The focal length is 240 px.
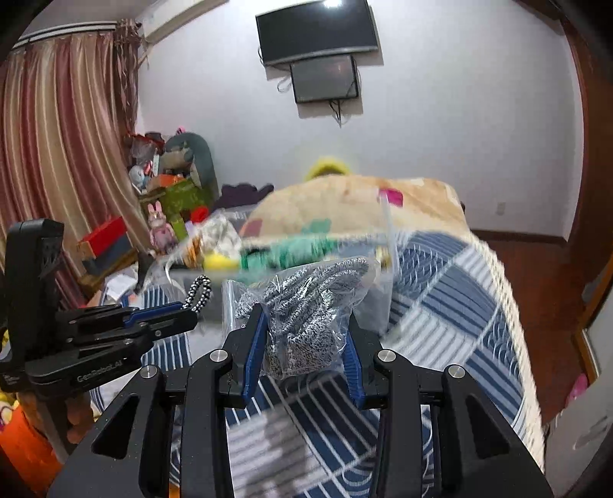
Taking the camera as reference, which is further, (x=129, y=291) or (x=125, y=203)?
(x=125, y=203)

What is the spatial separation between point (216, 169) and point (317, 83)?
1.019m

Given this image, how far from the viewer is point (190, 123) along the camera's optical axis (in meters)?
1.545

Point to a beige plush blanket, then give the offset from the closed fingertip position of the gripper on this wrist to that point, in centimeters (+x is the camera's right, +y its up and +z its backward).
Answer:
(356, 207), offset (16.1, 17.3, -53.3)

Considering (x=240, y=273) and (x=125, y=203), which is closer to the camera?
(x=240, y=273)

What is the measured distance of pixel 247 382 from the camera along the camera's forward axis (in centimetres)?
7.2

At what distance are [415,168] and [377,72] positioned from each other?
26.17 inches

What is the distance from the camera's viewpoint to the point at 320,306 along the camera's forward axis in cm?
11.5

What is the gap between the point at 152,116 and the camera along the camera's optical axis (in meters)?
1.561

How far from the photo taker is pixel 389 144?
4.238ft

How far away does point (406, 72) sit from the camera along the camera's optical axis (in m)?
0.992

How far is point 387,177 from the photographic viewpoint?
4.643 ft

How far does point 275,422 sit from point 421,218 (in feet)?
2.078

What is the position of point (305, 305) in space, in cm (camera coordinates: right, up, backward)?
(0.3, -2.5, -11.6)

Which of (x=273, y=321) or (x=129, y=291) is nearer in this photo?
(x=273, y=321)

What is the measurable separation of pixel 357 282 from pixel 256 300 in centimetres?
5.6

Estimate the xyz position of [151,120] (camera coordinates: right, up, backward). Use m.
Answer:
(-1.351, 1.214, -1.590)

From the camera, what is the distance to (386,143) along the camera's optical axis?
1.296m

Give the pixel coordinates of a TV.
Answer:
(317, 30)
